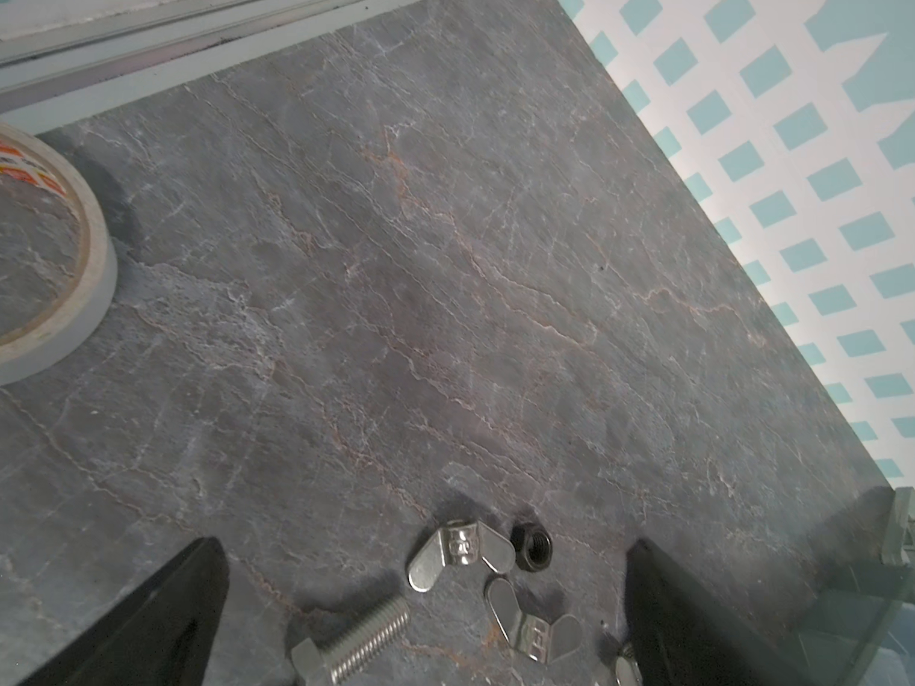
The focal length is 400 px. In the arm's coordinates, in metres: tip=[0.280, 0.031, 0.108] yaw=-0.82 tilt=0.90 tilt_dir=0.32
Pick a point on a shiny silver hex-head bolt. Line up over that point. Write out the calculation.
Shiny silver hex-head bolt: at (353, 638)
Where the gripper would land: (308, 527)
Offset right in the picture ≈ 0.018 m
Offset up in the picture ≈ -0.039 m
Picture right, in the arm's axes = (cos(yaw), sin(yaw)) = (cos(-0.82), sin(-0.82)) = (0.682, -0.731)
Picture up, in the arm's axes = (-sin(yaw), cos(yaw)) = (0.731, 0.682)
Move = offset right * picture right + offset up * picture up = 0.018 * (0.682, -0.731) + (-0.039) * (0.731, 0.682) = (-0.016, -0.040) m
New position = tip + move = (0.280, 0.031) + (-0.016, -0.040) = (0.264, -0.009) m
Distance to move = sqrt((-0.016)^2 + (-0.040)^2) = 0.043 m
Lined up before the move (within 0.02 m)? 0.043 >= 0.02, so no
